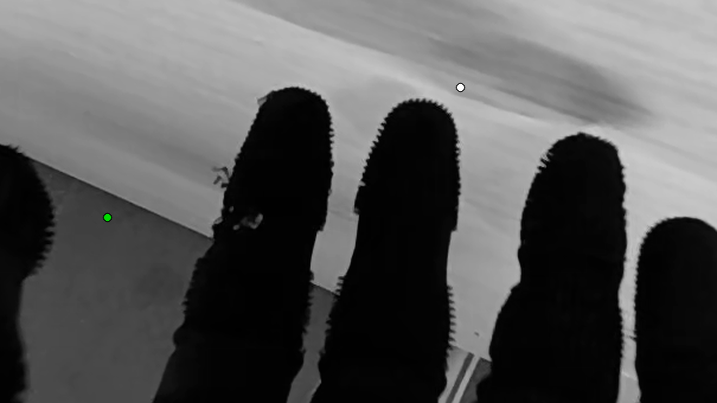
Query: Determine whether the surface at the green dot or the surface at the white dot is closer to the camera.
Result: surface at the white dot
